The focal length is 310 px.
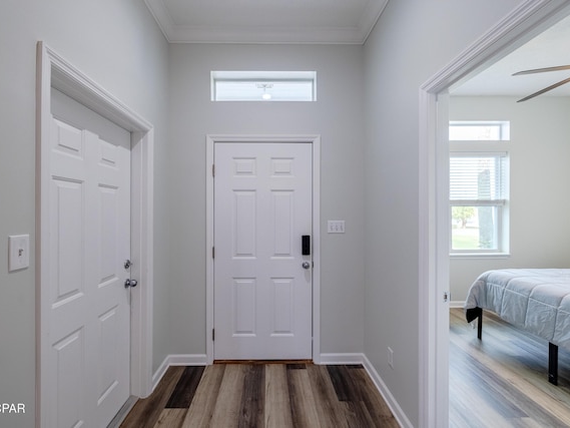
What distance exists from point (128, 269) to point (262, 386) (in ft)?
4.16

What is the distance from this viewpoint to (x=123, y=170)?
193 cm

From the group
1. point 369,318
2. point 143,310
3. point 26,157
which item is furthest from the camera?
point 369,318

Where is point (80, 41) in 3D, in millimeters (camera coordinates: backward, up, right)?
(-1327, 756, -898)

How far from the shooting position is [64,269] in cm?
135

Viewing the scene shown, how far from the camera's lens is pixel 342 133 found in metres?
2.66

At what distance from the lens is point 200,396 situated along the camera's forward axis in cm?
213

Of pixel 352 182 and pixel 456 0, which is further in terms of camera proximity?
pixel 352 182

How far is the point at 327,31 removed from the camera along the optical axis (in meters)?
2.59

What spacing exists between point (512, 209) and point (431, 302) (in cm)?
365

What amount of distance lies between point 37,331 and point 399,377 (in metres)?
1.91

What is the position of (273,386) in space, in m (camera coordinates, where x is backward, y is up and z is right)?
(-2.25, -1.25, -0.08)

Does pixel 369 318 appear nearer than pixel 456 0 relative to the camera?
No

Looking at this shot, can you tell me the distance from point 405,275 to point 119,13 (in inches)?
87.2

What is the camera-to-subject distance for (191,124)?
259cm

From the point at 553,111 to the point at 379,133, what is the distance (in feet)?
12.2

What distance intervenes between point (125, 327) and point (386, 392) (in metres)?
1.79

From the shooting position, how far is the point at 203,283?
2600mm

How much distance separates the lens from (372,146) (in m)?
2.47

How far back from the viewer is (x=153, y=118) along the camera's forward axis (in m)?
2.22

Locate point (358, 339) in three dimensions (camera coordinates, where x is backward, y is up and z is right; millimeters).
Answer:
(-2678, -1072, 622)

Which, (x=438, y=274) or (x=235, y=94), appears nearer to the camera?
(x=438, y=274)

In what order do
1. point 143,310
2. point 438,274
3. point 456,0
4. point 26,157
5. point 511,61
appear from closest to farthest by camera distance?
point 26,157
point 456,0
point 438,274
point 143,310
point 511,61
